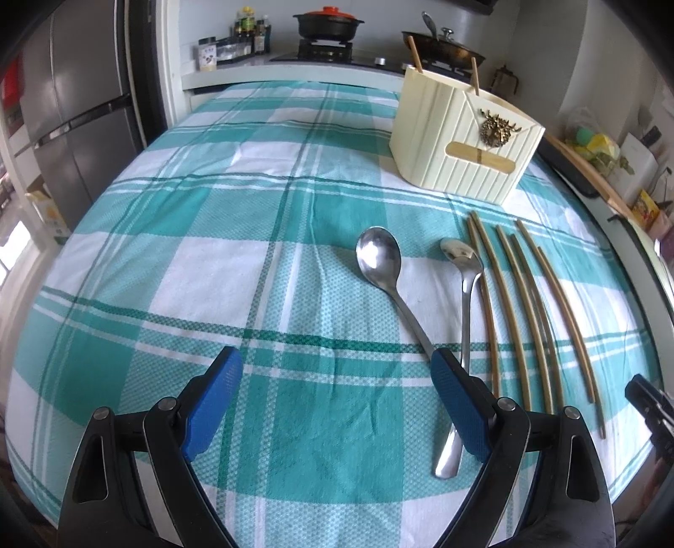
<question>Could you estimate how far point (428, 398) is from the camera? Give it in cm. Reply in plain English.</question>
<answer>The depth is 13.8 cm.</answer>
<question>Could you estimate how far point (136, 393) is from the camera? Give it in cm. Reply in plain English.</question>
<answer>The depth is 11.5 cm.</answer>
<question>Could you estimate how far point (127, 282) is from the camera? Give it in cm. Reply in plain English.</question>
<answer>The depth is 16.0 cm.</answer>
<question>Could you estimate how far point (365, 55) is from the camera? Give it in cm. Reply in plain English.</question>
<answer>The depth is 84.1 cm.</answer>
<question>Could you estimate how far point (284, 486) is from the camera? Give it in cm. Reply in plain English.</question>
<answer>The depth is 10.1 cm.</answer>
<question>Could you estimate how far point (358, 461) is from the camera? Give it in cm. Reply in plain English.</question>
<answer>The depth is 11.4 cm.</answer>
